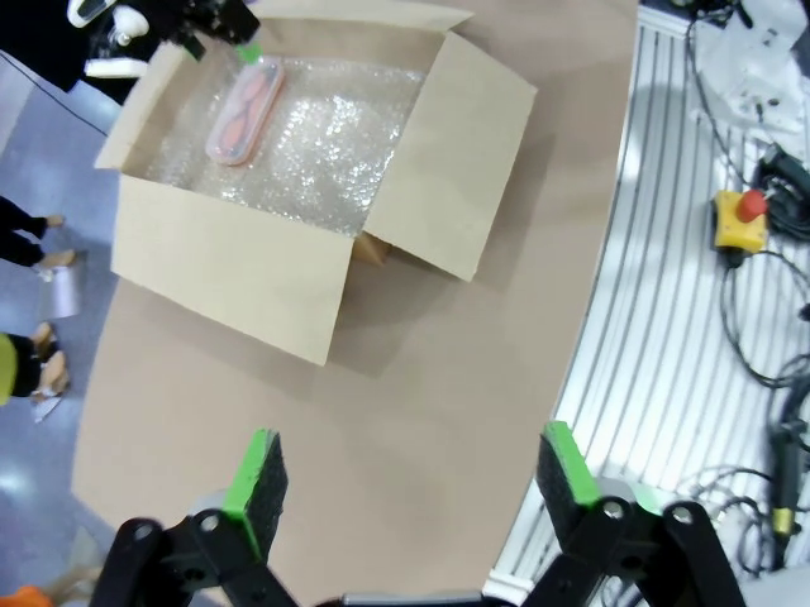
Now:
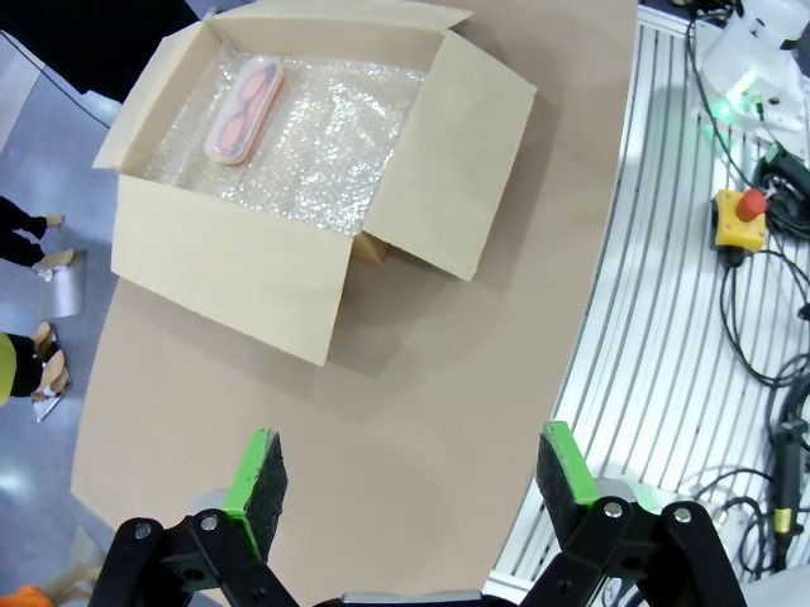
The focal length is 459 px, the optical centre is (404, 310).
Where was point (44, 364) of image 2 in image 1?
[43, 365]
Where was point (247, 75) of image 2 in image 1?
[248, 75]
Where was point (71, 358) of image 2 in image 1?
[71, 358]
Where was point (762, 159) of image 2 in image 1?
[761, 161]
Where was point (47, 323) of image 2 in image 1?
[47, 323]
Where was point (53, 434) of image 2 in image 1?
[53, 434]
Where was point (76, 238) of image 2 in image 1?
[77, 238]
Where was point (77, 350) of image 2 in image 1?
[77, 351]
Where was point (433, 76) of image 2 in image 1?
[434, 77]
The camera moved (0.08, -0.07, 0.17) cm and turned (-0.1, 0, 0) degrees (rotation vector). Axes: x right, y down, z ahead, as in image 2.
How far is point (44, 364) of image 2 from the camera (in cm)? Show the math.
Match in image 1: (43, 365)
Lens distortion: too large to triangulate
Depth ≈ 158.1 cm
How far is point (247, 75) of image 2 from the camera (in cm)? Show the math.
Match in image 1: (248, 75)
Lens distortion: too large to triangulate
Depth ≈ 55.5 cm
